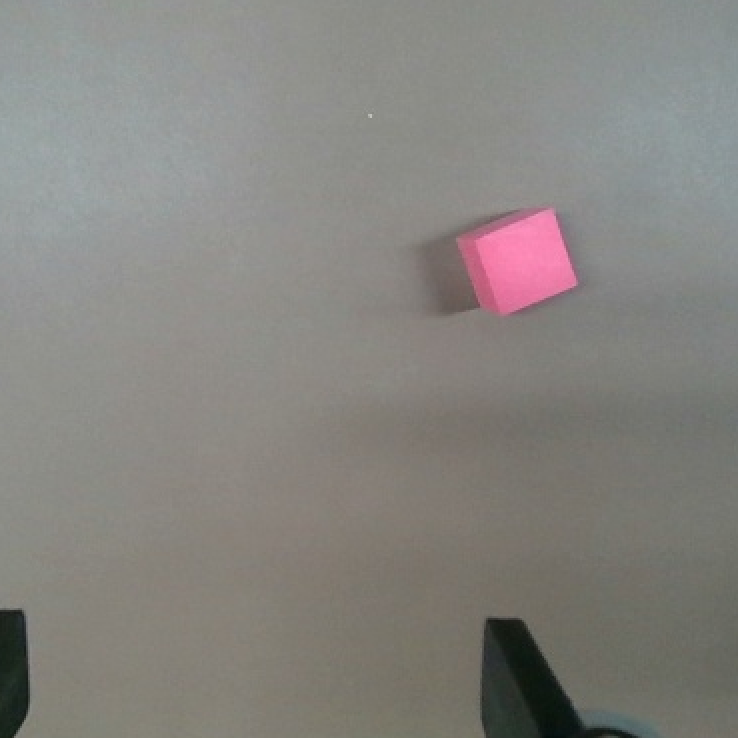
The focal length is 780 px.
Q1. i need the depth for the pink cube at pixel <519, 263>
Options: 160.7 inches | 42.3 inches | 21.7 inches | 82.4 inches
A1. 21.7 inches

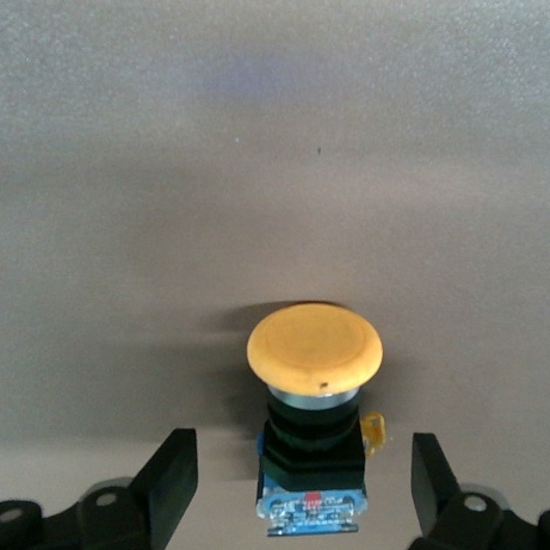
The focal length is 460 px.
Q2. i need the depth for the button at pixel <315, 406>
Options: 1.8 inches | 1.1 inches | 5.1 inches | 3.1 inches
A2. 5.1 inches

